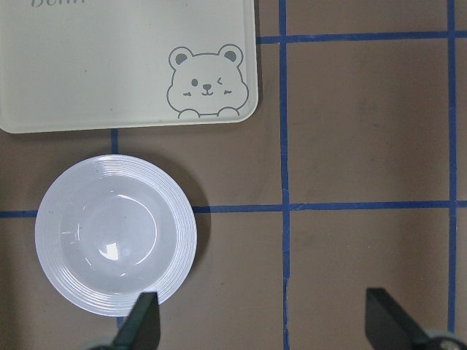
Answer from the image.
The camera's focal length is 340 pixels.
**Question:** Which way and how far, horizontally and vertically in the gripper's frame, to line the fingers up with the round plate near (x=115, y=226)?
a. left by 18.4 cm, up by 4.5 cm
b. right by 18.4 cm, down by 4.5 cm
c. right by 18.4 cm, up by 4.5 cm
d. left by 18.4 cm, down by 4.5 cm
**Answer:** d.

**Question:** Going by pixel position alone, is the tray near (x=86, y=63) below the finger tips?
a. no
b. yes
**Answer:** a.

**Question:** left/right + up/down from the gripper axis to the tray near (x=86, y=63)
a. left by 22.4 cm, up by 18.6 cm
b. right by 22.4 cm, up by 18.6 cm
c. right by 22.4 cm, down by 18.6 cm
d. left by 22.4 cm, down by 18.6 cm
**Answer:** a.

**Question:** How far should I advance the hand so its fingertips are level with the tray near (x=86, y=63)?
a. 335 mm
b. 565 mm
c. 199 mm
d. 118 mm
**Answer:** a.

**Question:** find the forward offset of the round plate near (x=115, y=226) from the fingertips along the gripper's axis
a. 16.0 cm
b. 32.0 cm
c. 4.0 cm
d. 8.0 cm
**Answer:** b.

